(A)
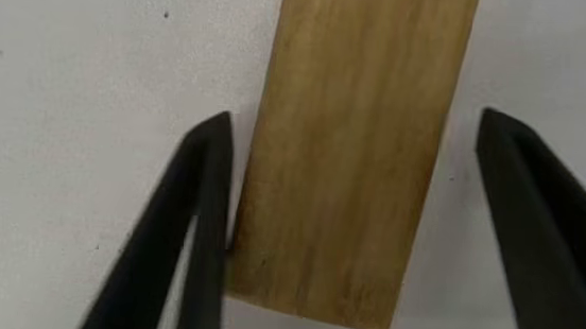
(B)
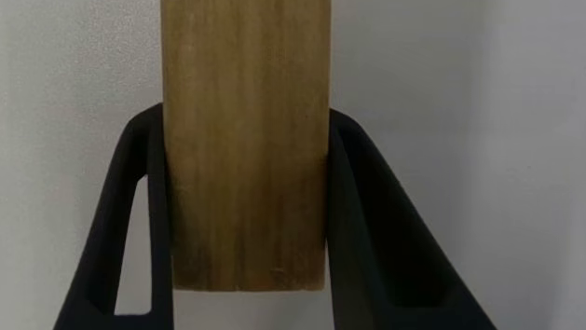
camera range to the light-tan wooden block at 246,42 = 0.098 m
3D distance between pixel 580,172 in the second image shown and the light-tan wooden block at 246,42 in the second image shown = 0.086 m
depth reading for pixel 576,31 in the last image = 0.136 m
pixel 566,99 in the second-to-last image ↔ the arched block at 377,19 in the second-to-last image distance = 0.050 m
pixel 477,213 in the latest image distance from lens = 0.142 m
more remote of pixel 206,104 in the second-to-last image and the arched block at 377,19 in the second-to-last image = Pixel 206,104 in the second-to-last image
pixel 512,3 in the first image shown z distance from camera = 0.128 m
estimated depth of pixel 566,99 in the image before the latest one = 0.130 m
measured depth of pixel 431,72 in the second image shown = 0.134 m
